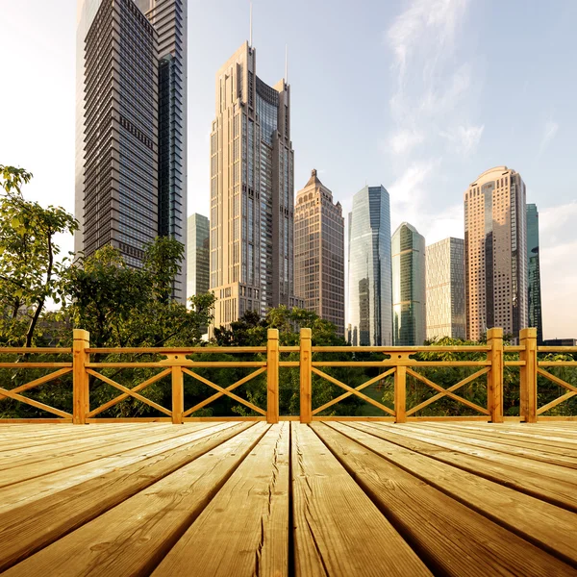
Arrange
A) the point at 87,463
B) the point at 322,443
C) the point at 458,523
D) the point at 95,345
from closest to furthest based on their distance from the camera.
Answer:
the point at 458,523 → the point at 87,463 → the point at 322,443 → the point at 95,345

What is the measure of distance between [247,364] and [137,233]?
78.6 m

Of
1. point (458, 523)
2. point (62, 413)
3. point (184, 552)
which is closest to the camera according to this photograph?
point (184, 552)

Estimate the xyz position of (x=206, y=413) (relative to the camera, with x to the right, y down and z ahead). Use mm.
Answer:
(-4069, 6211, 17172)

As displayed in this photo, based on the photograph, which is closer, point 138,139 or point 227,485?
point 227,485

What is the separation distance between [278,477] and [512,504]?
0.96m

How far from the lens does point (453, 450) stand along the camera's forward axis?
2.34 meters

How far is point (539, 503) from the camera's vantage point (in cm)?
126

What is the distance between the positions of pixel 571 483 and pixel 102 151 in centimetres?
8655

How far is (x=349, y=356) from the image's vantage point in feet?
130

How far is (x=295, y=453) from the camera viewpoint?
90.7 inches

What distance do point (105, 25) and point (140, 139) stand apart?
23.6m

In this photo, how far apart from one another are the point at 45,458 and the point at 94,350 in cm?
293

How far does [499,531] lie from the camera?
3.33 feet

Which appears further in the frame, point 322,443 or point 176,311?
point 176,311

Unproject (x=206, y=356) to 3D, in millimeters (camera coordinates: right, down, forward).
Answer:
(-4917, 4055, 20750)

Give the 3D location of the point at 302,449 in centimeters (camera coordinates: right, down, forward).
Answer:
(10, 113, 244)

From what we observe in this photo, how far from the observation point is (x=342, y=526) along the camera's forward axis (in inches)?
41.2

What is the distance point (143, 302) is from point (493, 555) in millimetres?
8091

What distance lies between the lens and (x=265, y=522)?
1.09 meters

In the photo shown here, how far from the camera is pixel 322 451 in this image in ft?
7.72

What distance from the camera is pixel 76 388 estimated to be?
4.86 meters

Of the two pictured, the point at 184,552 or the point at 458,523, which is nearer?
the point at 184,552
